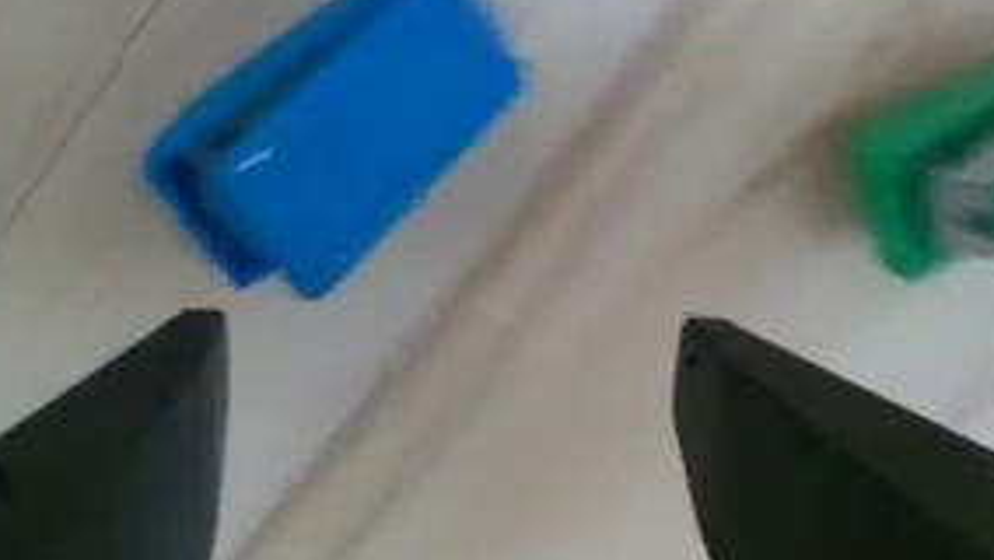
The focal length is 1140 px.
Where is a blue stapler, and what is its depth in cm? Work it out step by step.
Location: (302, 155)
Edge pixels: (196, 244), (493, 21)
Apparent size = √((493 - 196)² + (244 - 21)²) = 371 px
Physical size ≈ 3.7 cm
Distance from the camera = focal length × physical size / apparent size = 1140 × 3.7 / 371 = 11.4 cm
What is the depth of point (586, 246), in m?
0.132
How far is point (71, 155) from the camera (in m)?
0.119
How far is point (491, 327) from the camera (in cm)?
13.2
